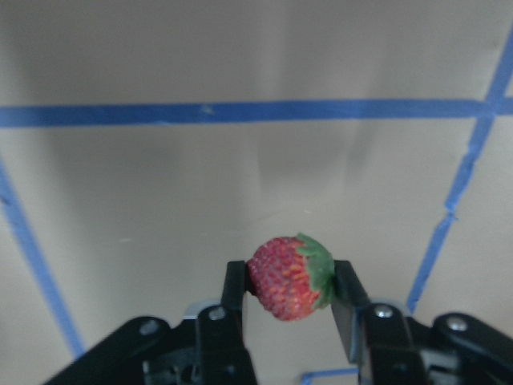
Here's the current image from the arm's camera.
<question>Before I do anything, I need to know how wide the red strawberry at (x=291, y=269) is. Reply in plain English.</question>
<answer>In reality, the red strawberry at (x=291, y=269) is 3.0 centimeters wide.</answer>
